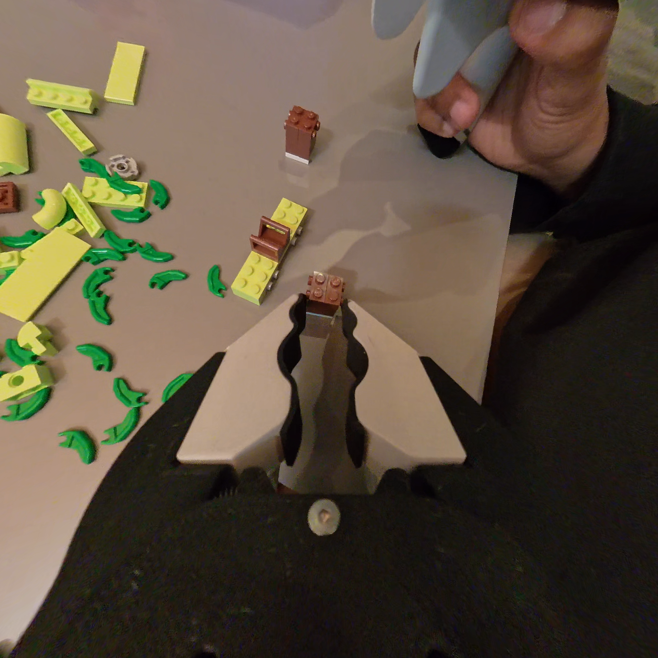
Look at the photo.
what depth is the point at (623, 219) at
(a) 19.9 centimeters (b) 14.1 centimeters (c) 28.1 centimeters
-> (a)
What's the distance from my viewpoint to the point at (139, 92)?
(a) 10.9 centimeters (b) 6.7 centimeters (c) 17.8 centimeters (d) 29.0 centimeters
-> (c)
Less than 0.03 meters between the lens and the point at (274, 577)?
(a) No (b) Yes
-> (a)
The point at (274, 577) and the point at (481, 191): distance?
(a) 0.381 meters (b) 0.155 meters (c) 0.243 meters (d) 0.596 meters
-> (c)
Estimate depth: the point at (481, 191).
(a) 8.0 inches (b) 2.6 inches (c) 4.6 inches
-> (a)
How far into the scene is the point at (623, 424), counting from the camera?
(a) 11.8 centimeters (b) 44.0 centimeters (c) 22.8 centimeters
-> (a)
